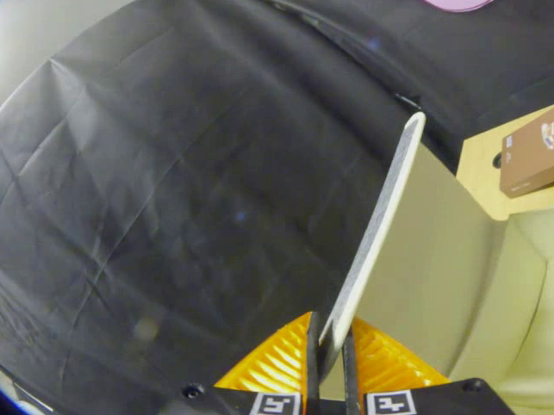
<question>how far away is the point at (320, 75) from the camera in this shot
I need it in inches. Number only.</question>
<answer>30.2</answer>
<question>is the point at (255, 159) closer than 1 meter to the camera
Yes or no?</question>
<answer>yes</answer>
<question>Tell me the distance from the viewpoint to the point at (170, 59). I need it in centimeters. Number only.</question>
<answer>64.1</answer>
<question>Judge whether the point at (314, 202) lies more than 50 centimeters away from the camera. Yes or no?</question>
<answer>yes</answer>
